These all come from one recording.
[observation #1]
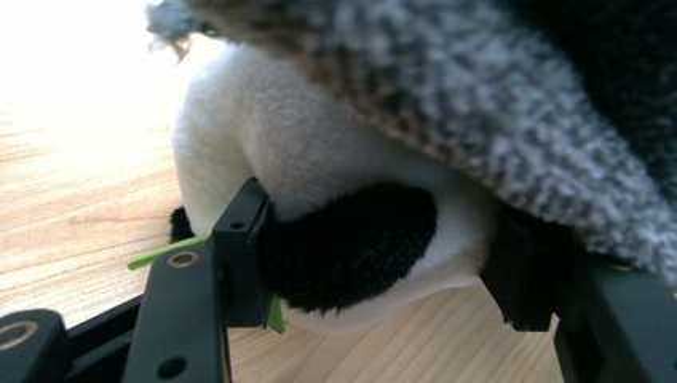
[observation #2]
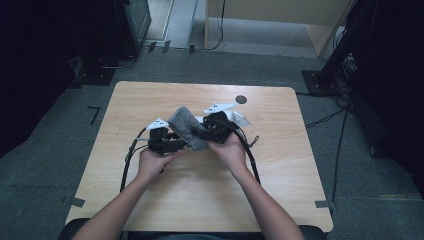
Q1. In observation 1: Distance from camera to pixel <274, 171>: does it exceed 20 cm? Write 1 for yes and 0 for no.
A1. 0

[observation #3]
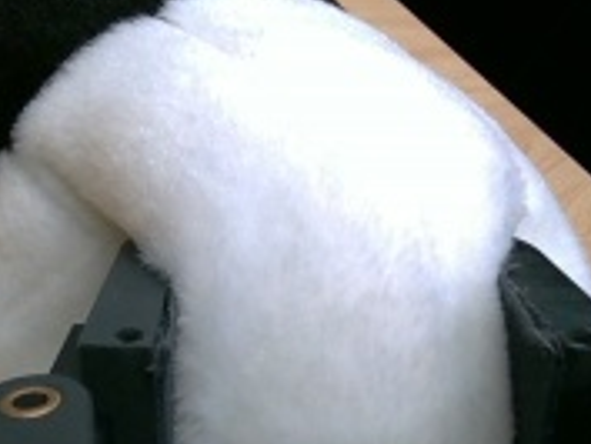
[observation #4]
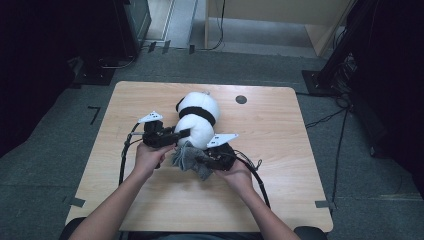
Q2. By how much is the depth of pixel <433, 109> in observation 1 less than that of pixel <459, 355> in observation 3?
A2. 2.6 cm

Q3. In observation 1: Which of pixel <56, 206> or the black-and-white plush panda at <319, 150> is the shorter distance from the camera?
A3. the black-and-white plush panda at <319, 150>

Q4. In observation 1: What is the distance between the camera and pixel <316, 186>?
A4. 8.5 cm

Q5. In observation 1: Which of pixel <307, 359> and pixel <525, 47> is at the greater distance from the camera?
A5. pixel <307, 359>

